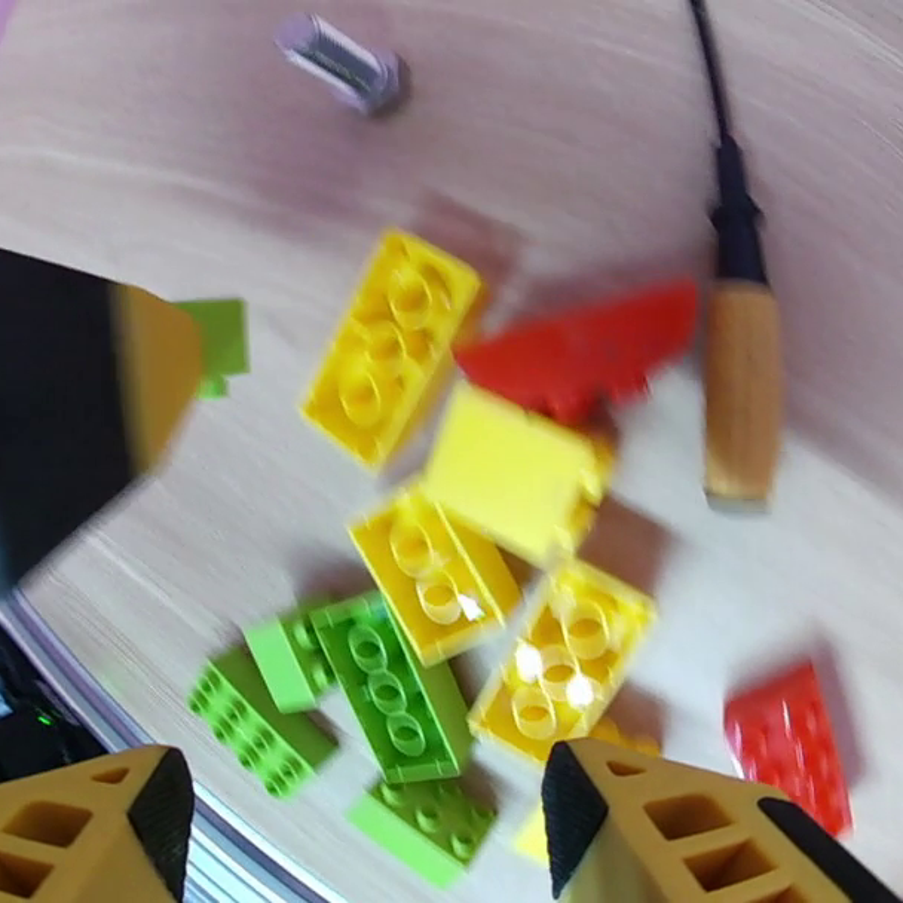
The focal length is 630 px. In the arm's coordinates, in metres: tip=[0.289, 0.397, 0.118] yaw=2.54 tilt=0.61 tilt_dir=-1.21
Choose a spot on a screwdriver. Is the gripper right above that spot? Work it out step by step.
Screwdriver: at (744, 372)
Going straight down, the gripper lands at: (526, 605)
Offset right in the picture ≈ 0.056 m
Offset up in the picture ≈ 0.065 m
Picture right, in the arm's axes = (cos(yaw), sin(yaw)) = (cos(2.54), sin(2.54)) = (-0.824, 0.566)
Picture up, in the arm's axes = (-sin(yaw), cos(yaw)) = (-0.566, -0.824)
Move = offset right × picture right + offset up × picture up = 0.056 × (-0.824, 0.566) + 0.065 × (-0.566, -0.824) = (-0.083, -0.022) m
Target = tip + move = (0.289, 0.397) + (-0.083, -0.022) = (0.206, 0.375) m
Length of the move = √((-0.083)² + (-0.022)²) = 0.086 m
Lined up (within 0.02 m)? 0.086 ≥ 0.02, so no
